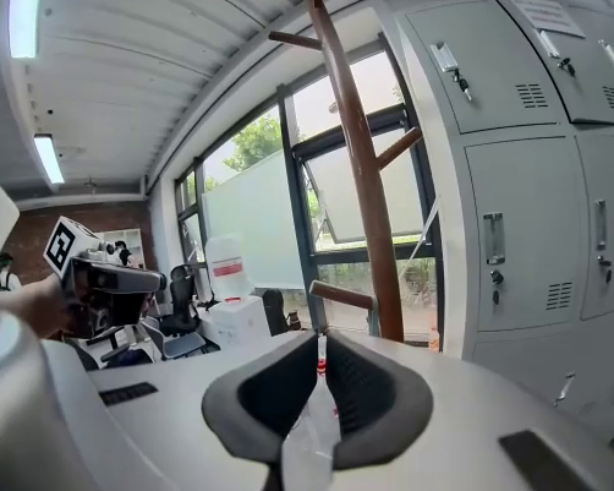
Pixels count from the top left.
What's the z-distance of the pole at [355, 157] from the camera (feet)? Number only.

0.7

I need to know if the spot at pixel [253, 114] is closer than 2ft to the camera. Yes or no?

no

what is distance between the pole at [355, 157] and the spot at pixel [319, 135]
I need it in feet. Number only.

4.3

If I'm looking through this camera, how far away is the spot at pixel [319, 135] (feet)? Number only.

4.2

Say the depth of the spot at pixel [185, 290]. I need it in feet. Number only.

7.0

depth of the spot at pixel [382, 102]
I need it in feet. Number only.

3.5

